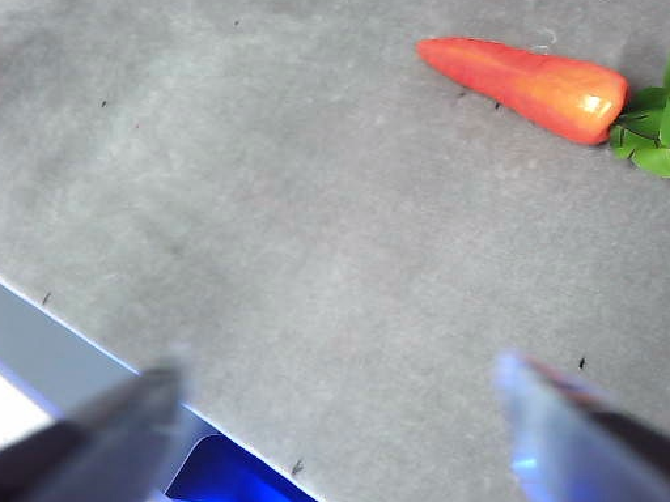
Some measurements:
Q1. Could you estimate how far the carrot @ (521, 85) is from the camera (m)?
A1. I'd estimate 0.339 m.

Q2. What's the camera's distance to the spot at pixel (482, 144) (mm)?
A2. It's 363 mm away.

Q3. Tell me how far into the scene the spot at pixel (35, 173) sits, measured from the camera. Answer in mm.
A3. 458 mm or so.

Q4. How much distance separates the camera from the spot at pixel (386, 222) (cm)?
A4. Approximately 36.3 cm.

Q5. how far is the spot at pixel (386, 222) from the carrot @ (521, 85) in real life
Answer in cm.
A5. approx 11.1 cm

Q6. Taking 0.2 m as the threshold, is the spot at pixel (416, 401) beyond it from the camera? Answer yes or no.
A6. yes

